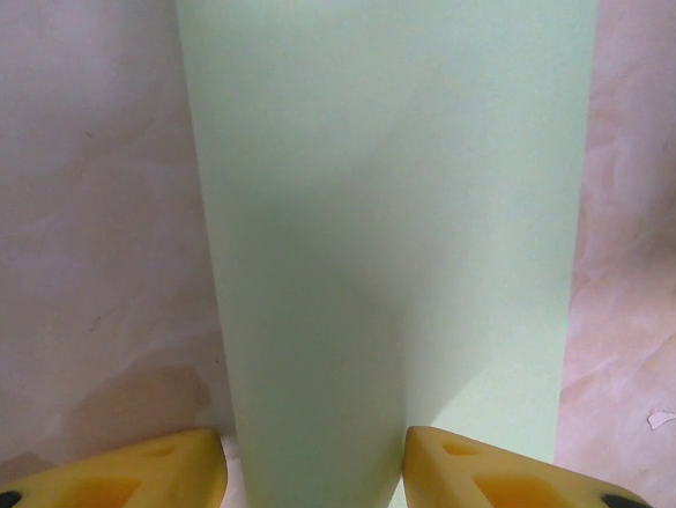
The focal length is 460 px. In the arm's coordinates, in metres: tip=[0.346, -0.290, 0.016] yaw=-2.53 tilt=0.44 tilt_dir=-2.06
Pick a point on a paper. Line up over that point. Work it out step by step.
Paper: pixel (325, 289)
Going straight down, the gripper lands at: (308, 447)
Gap right in the image ≈ 0.003 m
Gap up in the image ≈ 0.034 m
Image right, in the arm's axes = (cos(yaw), sin(yaw)) = (cos(-2.53), sin(-2.53)) = (-0.819, -0.574)
Image up, in the arm's axes = (-sin(yaw), cos(yaw)) = (0.574, -0.819)
Move = gap right × image right + gap up × image up = 0.003 × (-0.819, -0.574) + 0.034 × (0.574, -0.819) = (0.017, -0.030) m
Target = tip + move = (0.346, -0.290) + (0.017, -0.030) = (0.363, -0.320) m
Distance to move = √(0.017² + (-0.030)²) = 0.034 m
Lined up to begin with (within 0.02 m)? 0.034 ≥ 0.02, so no
